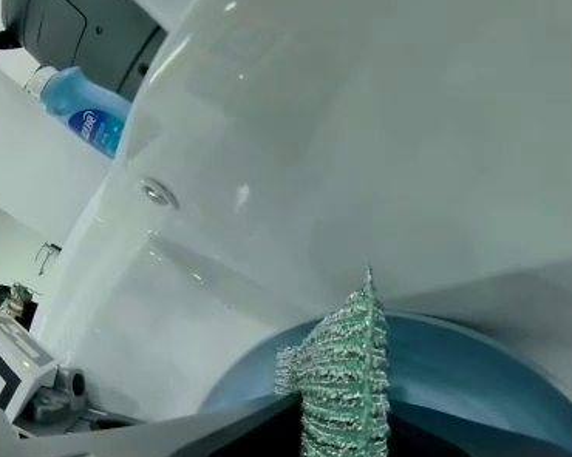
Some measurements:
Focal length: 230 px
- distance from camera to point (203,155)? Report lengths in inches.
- 3.2 in
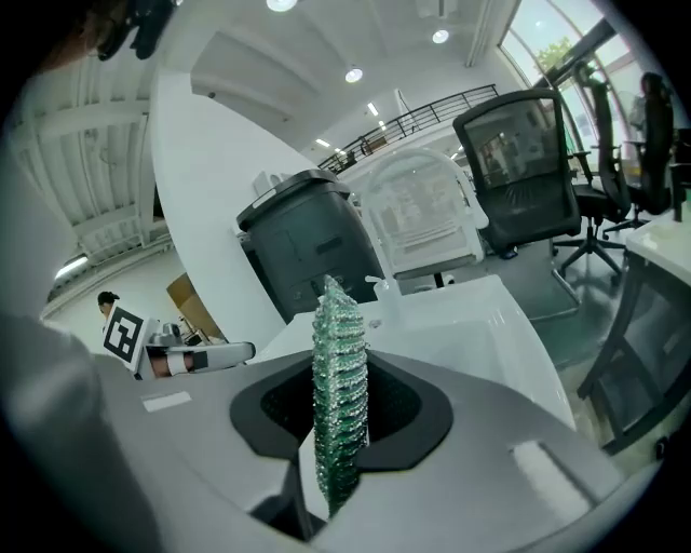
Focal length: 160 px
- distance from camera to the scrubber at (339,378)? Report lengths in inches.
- 2.7 in
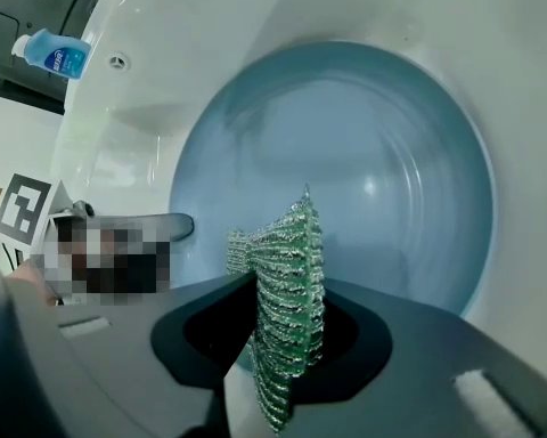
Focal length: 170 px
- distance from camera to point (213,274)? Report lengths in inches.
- 6.7 in
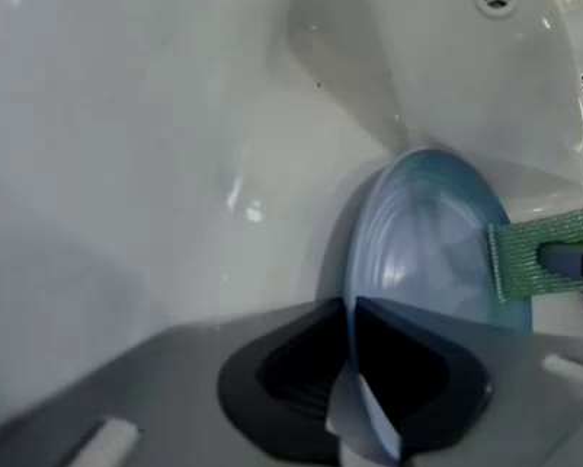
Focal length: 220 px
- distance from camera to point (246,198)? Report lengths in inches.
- 3.8 in
